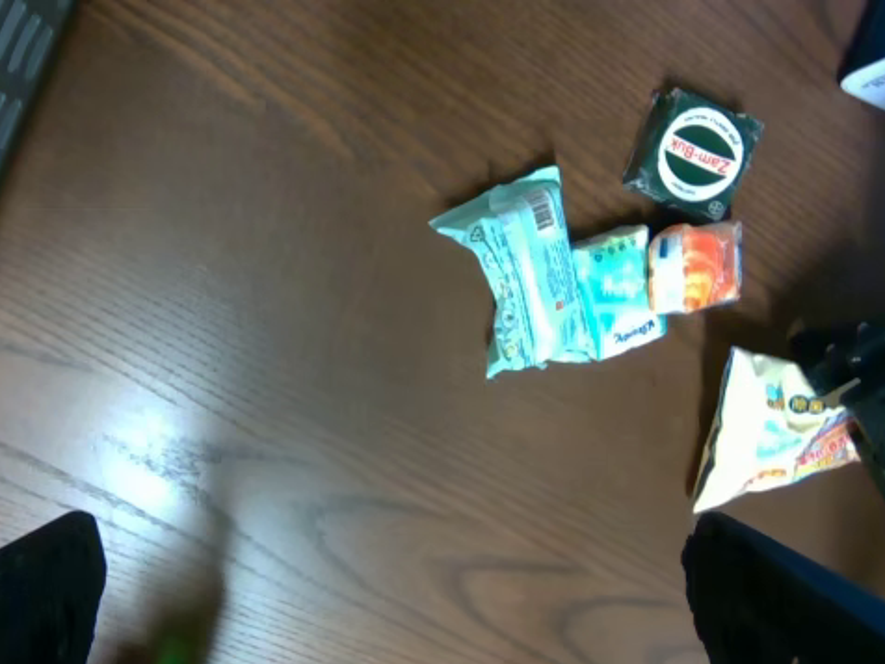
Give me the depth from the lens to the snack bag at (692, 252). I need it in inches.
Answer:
I'd say 14.0in.
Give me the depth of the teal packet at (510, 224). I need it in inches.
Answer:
I'd say 13.6in.
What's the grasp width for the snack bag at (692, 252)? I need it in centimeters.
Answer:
That'd be about 5.7cm.
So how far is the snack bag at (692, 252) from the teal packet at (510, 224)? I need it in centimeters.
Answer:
Roughly 11.2cm in a straight line.
